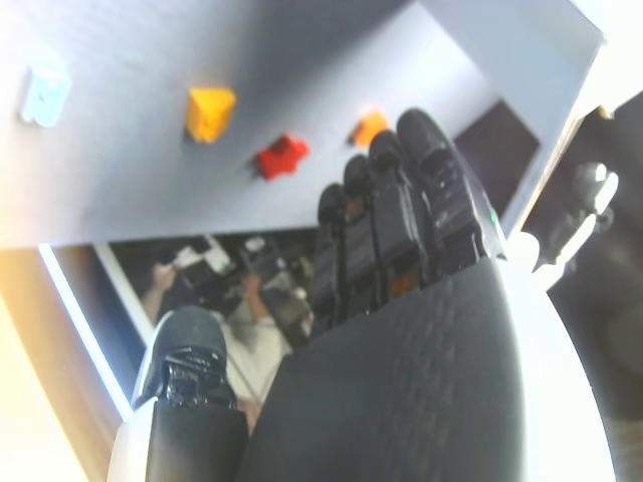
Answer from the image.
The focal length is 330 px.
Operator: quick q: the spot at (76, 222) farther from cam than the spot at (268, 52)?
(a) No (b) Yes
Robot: b
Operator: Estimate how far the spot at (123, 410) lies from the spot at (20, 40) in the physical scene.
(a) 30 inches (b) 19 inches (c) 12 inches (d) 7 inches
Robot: b
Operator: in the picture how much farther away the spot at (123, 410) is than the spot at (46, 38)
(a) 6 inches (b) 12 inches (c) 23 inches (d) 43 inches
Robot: b
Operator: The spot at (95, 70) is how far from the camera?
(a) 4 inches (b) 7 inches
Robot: b
